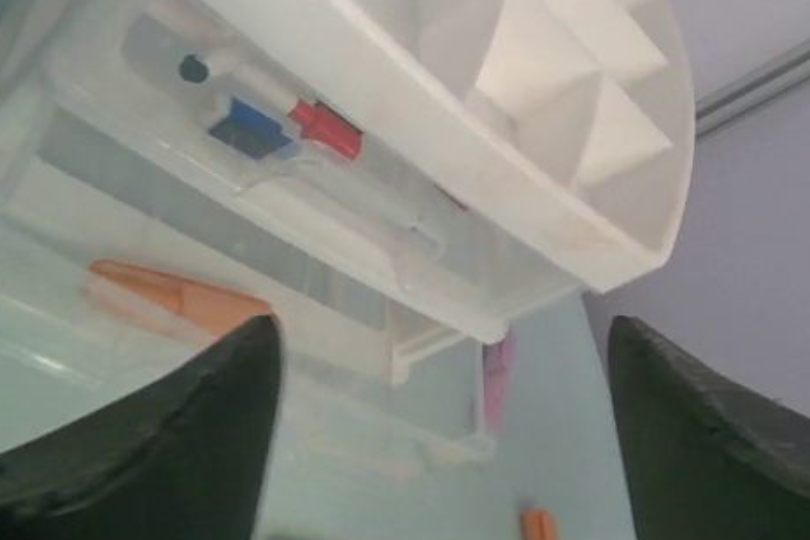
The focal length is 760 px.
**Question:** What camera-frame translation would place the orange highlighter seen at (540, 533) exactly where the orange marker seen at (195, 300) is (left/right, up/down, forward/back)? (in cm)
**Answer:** 16.7 cm to the left, then 18.6 cm up, then 24.1 cm back

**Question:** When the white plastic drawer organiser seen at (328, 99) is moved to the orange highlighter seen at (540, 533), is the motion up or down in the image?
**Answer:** down

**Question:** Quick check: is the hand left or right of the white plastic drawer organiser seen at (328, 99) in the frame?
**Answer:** right

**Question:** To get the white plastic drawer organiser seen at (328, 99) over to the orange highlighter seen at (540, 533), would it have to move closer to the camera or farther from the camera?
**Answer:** farther

